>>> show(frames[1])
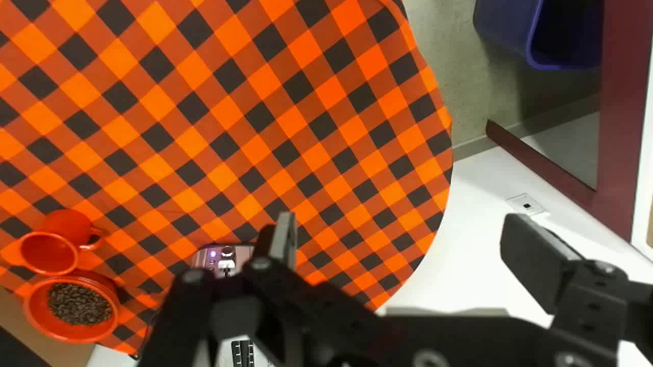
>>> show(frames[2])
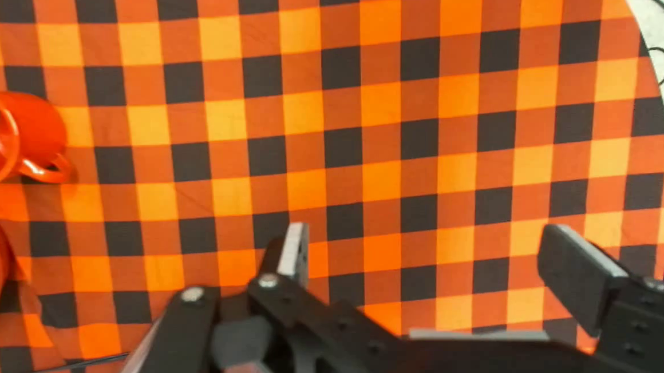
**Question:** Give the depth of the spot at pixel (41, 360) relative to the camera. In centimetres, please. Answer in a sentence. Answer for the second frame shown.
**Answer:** The z-distance from the camera to the spot at pixel (41, 360) is 49.1 cm.

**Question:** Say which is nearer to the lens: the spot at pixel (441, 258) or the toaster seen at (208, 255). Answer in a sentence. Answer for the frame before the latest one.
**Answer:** Between the spot at pixel (441, 258) and the toaster seen at (208, 255), the one more in the foreground is the toaster seen at (208, 255).

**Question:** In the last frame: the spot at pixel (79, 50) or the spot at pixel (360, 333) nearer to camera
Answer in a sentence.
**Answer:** Between the spot at pixel (79, 50) and the spot at pixel (360, 333), the one closer to the camera is the spot at pixel (360, 333).

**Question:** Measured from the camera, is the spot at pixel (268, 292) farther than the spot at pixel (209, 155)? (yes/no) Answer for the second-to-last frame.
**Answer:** no

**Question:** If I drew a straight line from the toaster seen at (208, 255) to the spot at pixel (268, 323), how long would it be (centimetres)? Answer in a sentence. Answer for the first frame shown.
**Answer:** The direct distance between the toaster seen at (208, 255) and the spot at pixel (268, 323) works out to 62.5 cm.

